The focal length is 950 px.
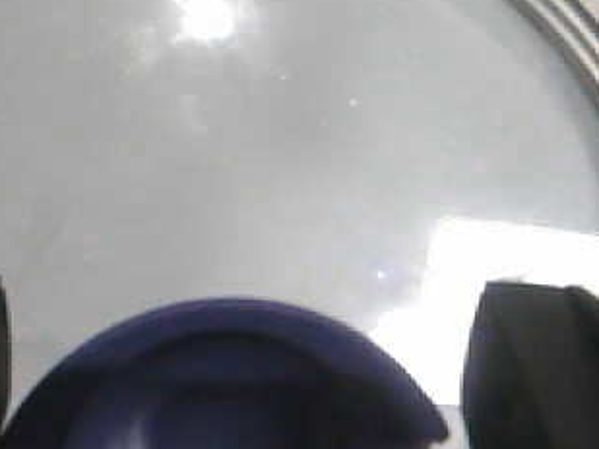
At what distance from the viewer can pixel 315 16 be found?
16.4 centimetres

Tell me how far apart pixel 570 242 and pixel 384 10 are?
5.6cm

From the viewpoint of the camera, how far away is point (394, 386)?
0.394 feet

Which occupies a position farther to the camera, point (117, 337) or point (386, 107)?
point (386, 107)

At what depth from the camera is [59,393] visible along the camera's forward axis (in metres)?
0.116

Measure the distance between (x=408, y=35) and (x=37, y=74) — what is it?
0.214 ft

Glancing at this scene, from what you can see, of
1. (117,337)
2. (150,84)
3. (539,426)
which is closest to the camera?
(539,426)

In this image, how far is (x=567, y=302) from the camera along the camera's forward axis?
107 mm

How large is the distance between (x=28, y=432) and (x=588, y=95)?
0.113 meters

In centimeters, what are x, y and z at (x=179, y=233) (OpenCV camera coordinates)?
(-2.2, 0.2, 17.2)

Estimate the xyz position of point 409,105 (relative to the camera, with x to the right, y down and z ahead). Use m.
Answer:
(0.020, -0.021, 0.171)

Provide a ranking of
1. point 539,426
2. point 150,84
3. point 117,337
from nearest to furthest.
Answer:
point 539,426, point 117,337, point 150,84

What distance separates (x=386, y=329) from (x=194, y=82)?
2.33 inches

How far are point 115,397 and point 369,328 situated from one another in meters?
0.072

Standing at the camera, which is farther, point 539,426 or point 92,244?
point 92,244

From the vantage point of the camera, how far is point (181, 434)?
0.413ft

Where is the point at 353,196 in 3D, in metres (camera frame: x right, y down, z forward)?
(0.010, -0.005, 0.174)

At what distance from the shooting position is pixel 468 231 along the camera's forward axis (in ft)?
0.588

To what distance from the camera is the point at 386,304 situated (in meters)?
0.181

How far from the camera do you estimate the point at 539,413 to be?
91mm

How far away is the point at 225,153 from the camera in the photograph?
169 millimetres

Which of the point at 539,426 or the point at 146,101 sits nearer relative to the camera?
the point at 539,426

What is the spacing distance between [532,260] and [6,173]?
9.8cm
